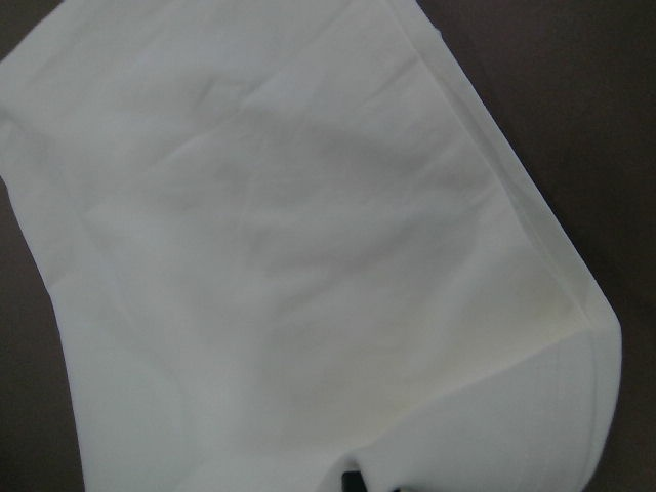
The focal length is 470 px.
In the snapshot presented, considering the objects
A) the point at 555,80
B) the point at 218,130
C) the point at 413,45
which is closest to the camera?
the point at 555,80

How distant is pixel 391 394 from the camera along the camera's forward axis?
260 mm

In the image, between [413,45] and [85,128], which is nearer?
[413,45]

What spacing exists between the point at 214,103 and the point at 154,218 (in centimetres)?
8.7

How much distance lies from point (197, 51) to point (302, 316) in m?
0.182

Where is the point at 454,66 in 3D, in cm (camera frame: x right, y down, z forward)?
(6.7, -9.6, 25.4)

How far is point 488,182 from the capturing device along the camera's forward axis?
24.9 centimetres

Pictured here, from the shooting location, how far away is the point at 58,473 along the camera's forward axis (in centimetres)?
35.9

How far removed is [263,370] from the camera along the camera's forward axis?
292 millimetres

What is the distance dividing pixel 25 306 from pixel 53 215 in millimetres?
79

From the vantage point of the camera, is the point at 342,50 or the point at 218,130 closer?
the point at 342,50

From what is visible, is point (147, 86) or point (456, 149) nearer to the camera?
point (456, 149)

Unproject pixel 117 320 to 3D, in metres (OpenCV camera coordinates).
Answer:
(-0.150, 0.054, 0.336)

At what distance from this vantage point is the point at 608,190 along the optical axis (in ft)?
0.761

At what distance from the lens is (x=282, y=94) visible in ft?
0.924

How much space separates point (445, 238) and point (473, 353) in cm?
6.2

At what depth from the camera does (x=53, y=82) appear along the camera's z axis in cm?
34.3

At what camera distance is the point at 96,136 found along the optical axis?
0.332m

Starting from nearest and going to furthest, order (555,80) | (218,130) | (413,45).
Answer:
(555,80) → (413,45) → (218,130)

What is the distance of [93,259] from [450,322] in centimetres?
25.4

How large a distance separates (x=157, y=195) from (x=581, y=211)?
25.5 centimetres

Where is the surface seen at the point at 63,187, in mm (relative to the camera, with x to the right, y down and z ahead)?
(-195, -42, 347)

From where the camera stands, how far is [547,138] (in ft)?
0.790
